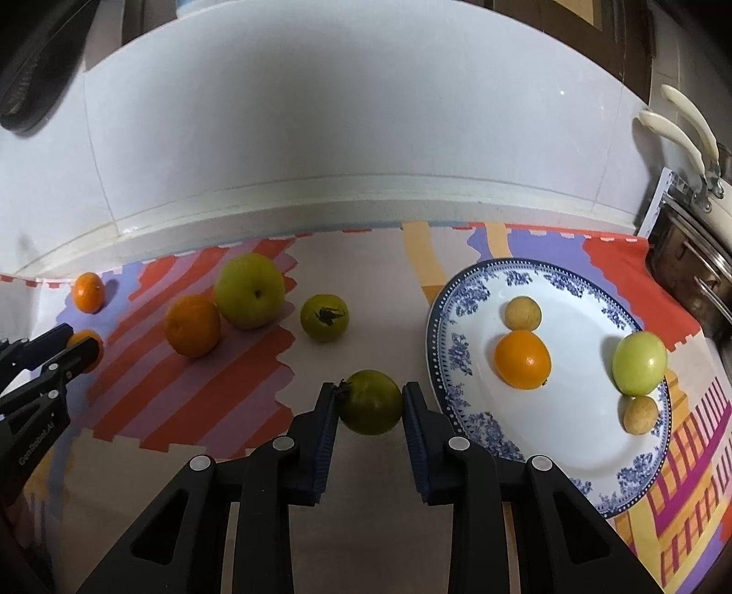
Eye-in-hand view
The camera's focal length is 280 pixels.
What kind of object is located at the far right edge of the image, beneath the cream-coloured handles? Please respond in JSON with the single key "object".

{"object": "metal pot"}

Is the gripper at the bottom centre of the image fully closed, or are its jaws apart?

Its jaws are apart.

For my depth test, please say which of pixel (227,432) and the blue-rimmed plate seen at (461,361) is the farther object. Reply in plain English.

The blue-rimmed plate seen at (461,361) is further.

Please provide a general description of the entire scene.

The photograph shows several round fruits and similar produce in green, orange and tan, arranged on a colourful patterned cloth and on a white plate with blue floral decoration. Black gripper jaws extend from the bottom of the view around a round green item, and another black gripper is visible at the left. A white tiled wall stands behind the surface, and metal cookware is visible at the right.

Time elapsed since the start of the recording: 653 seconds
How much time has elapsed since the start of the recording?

The time elapsed since the start of the recording is 653 seconds.

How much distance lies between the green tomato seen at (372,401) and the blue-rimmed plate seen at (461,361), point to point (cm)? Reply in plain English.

It comes to 7.2 centimeters.

